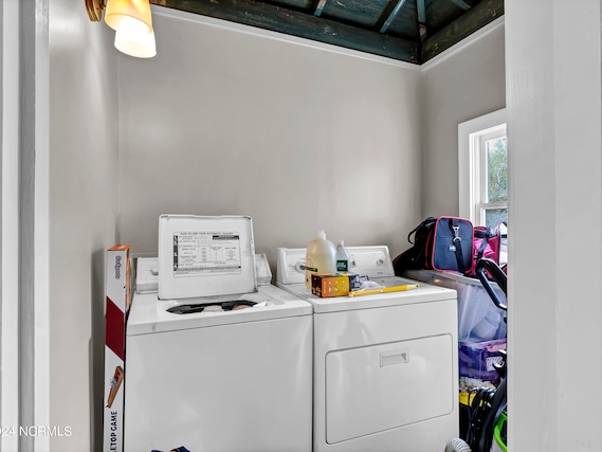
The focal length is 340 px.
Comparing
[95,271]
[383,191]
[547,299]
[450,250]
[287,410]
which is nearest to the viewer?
[547,299]

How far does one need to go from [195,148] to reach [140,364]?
4.02ft

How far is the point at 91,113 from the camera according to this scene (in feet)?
3.58

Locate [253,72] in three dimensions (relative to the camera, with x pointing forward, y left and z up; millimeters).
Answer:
(2109, 292, 953)

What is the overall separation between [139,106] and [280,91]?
833mm

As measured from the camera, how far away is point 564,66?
39 cm

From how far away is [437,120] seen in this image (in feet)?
7.99

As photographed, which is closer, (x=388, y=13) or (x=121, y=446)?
(x=121, y=446)

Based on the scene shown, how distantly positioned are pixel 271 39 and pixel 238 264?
4.71 ft

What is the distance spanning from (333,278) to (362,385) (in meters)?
0.48

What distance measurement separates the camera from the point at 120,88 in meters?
1.85

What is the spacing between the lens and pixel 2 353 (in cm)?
43

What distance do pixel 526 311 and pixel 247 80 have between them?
2034 mm

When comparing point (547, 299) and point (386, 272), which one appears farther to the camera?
point (386, 272)

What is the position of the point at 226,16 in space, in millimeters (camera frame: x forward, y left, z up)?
(2051, 442, 1261)

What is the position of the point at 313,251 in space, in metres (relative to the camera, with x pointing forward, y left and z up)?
(1.76, -0.07, -0.13)

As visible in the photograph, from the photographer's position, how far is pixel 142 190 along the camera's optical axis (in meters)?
1.88

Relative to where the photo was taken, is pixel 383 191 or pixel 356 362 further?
pixel 383 191

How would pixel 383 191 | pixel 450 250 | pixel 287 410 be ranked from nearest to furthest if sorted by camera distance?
pixel 287 410
pixel 450 250
pixel 383 191

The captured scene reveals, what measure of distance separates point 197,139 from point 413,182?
156cm

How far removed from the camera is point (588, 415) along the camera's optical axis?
0.37 m

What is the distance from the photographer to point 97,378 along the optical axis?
1.25 meters

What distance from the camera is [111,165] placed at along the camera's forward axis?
157 centimetres
